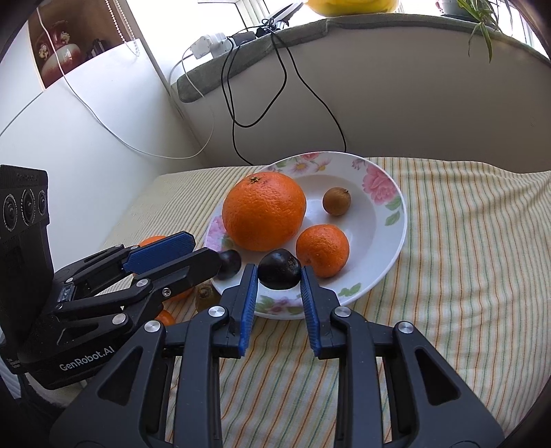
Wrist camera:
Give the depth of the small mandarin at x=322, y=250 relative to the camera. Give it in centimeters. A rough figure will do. 14 cm.
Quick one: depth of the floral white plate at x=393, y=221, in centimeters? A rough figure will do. 14 cm.
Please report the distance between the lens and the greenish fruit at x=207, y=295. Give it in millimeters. 154 mm.
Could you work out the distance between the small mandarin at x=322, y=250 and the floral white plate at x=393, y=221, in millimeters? 60 mm.
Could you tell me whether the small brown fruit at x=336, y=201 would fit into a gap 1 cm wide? No.
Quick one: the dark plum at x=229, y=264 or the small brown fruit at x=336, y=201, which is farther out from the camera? The small brown fruit.
